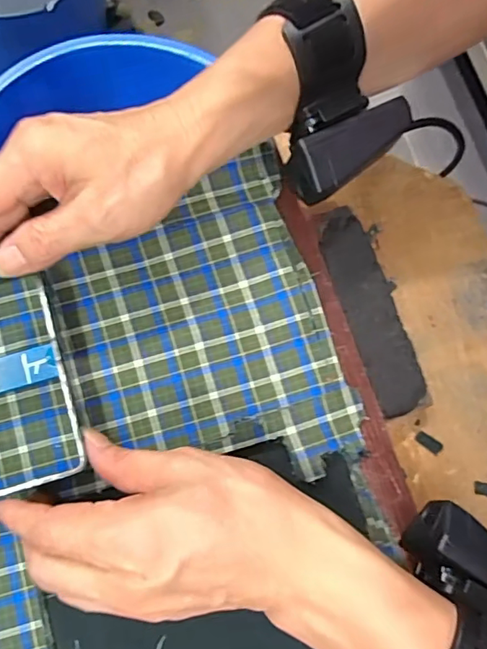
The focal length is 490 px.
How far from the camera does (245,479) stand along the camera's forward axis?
21.7 centimetres

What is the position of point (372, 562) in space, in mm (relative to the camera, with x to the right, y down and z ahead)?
(54, 103, 209)

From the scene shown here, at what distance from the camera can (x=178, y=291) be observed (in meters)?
0.313

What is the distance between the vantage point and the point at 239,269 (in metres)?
0.322

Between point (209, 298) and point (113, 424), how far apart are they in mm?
99

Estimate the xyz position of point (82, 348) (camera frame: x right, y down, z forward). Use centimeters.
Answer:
(-10.1, 1.6, 29.0)

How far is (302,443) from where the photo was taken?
0.290m

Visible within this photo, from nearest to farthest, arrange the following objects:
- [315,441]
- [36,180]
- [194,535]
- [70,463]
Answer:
[194,535] → [36,180] → [70,463] → [315,441]

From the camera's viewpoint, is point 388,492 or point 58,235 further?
point 388,492

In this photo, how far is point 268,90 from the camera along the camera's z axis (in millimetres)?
269

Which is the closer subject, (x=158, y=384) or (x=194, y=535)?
(x=194, y=535)

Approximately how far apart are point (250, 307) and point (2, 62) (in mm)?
1622

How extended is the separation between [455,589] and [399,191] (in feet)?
0.917

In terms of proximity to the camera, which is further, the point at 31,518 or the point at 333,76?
the point at 333,76

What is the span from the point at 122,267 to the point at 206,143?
0.302 ft

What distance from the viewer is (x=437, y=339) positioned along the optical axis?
1.221 ft

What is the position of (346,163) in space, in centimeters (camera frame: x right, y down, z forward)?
(5.2, -8.5, 29.2)

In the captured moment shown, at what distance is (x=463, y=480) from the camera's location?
34.4 centimetres

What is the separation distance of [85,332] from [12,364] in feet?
0.166

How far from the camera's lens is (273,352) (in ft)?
1.010

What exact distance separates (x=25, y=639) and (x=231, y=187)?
298mm

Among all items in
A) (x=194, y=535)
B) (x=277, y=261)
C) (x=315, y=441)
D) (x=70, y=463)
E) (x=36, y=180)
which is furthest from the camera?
(x=277, y=261)

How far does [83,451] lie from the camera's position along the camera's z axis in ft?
0.783
